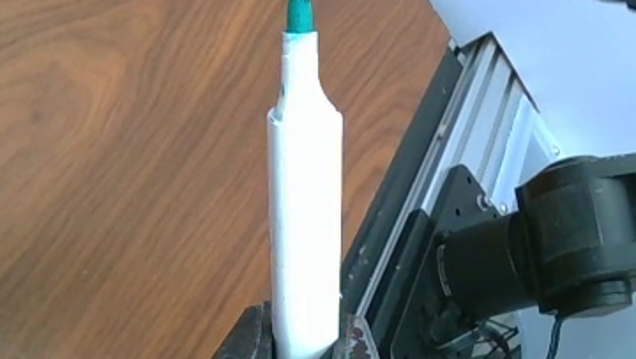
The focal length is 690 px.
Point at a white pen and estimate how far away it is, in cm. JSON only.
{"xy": [304, 122], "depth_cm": 10.8}
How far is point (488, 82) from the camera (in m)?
0.65
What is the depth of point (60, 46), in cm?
30.5
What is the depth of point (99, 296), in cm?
28.4
